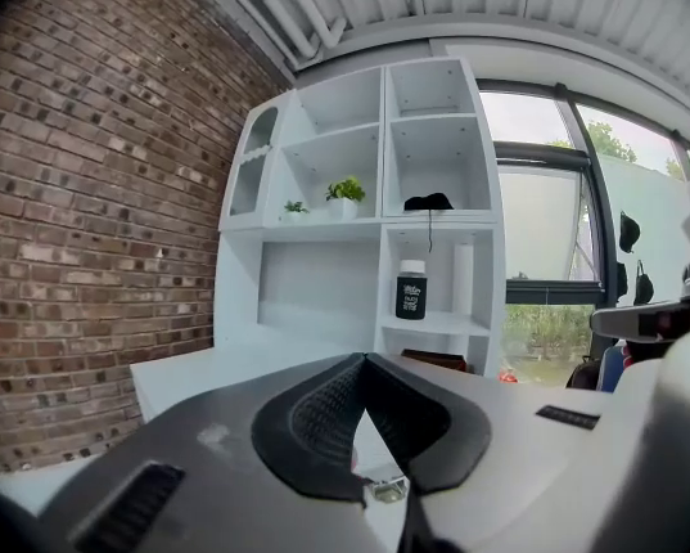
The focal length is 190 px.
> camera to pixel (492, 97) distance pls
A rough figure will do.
815 mm
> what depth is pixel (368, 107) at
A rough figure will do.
663 mm
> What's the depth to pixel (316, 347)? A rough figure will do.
876 mm
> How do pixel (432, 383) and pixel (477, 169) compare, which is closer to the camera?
pixel (432, 383)
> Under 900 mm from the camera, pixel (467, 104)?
yes
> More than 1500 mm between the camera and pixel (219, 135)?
no
